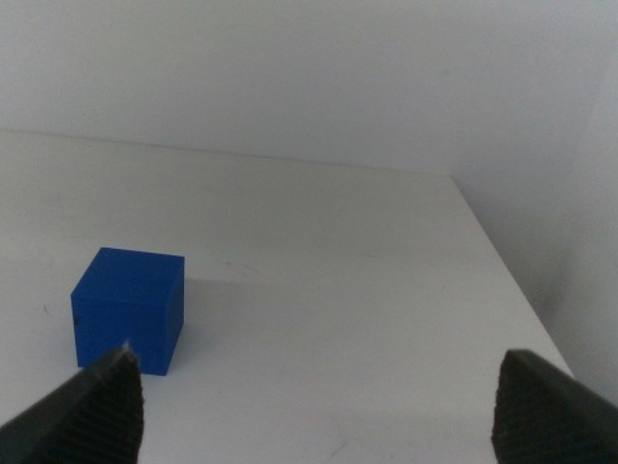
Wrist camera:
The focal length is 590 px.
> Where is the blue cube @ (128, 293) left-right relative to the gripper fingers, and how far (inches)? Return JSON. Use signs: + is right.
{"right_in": -3.8}
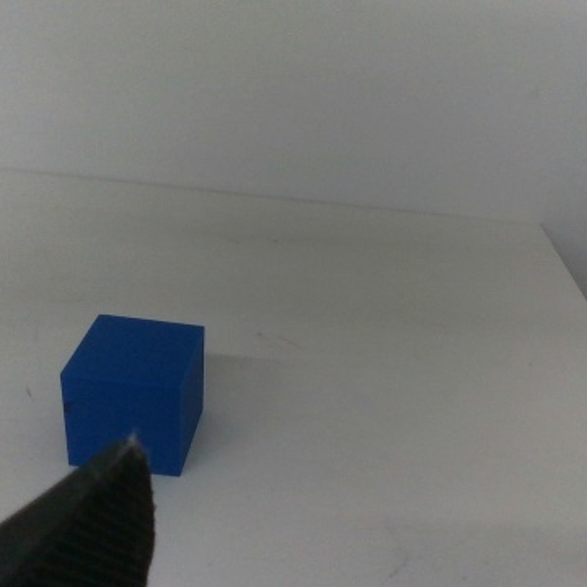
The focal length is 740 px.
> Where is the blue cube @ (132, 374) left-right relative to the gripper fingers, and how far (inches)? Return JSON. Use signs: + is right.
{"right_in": -3.8}
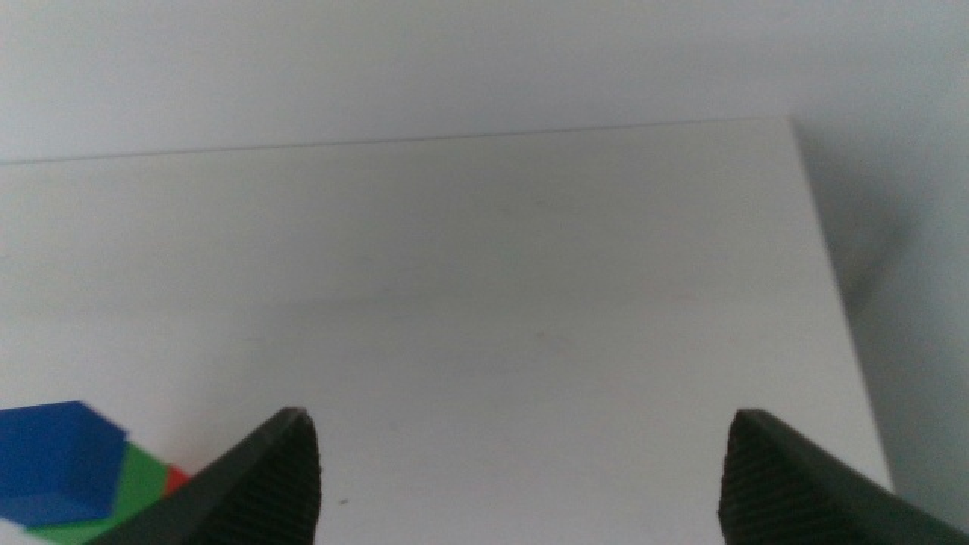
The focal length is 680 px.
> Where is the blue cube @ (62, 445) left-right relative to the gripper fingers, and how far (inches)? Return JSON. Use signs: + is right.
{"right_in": -8.9}
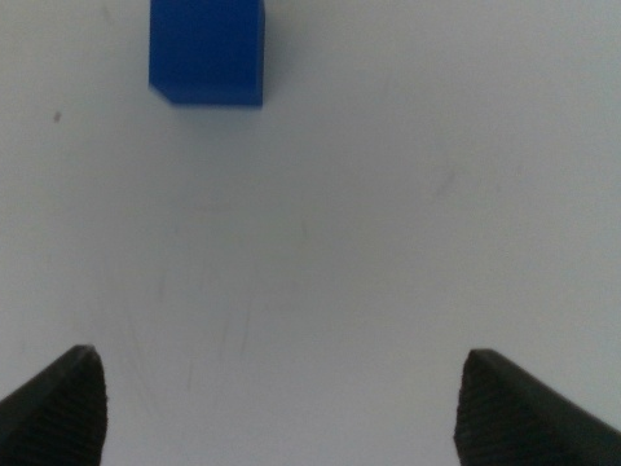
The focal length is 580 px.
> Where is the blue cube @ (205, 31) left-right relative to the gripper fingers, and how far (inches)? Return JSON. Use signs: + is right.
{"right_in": -1.0}
